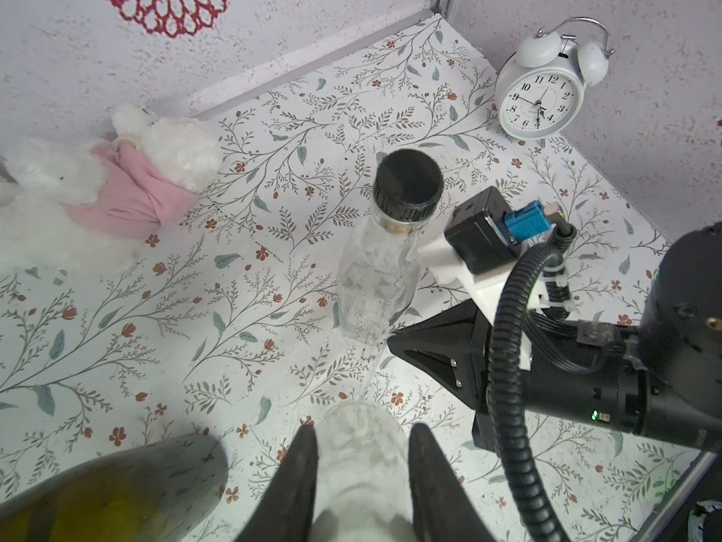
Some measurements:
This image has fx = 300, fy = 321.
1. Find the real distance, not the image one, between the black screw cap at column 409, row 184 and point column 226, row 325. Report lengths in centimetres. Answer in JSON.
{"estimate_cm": 31.0}
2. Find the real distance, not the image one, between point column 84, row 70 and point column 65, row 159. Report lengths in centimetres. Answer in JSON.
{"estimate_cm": 20.5}
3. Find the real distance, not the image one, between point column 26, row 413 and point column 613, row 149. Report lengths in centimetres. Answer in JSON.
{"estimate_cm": 83.6}
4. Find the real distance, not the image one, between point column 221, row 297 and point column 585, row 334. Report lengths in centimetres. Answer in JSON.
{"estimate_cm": 35.9}
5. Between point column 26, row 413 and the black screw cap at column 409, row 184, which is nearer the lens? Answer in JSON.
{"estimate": "black screw cap at column 409, row 184"}
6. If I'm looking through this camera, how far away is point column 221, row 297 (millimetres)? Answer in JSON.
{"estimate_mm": 372}
